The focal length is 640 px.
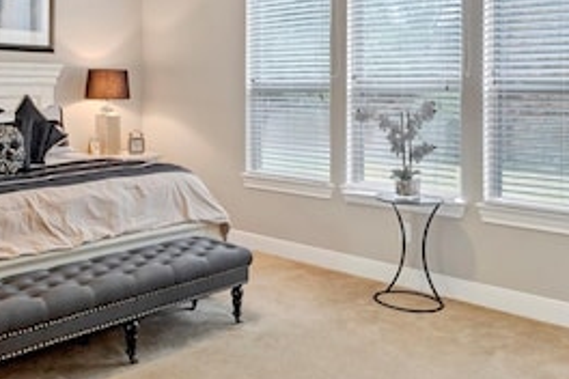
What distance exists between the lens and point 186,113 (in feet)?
18.2

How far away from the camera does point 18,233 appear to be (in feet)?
9.77

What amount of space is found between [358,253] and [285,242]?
0.68m

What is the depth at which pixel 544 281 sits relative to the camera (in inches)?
144

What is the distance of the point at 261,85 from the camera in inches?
194

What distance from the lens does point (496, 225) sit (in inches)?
149

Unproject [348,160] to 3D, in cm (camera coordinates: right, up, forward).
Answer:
(43, 22, 447)

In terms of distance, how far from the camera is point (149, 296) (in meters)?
3.02

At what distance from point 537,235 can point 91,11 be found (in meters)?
3.98

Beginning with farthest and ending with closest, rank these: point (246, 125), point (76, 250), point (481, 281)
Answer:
point (246, 125) → point (481, 281) → point (76, 250)

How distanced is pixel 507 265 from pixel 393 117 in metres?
1.11

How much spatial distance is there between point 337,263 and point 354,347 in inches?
52.9

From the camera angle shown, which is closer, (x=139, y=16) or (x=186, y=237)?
(x=186, y=237)

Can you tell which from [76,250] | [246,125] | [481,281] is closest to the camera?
[76,250]

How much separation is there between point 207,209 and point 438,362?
1.50m

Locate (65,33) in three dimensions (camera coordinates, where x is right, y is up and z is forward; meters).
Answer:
(-1.88, 1.34, 5.27)

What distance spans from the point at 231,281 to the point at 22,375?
1.06 m

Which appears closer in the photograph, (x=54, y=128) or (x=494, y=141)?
(x=494, y=141)

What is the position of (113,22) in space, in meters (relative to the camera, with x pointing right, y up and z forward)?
(-1.56, 1.52, 5.57)

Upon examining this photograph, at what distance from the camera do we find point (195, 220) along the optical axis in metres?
3.75

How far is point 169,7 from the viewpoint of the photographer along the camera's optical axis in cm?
552

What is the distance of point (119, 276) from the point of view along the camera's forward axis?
2.94m

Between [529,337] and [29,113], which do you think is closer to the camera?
[529,337]
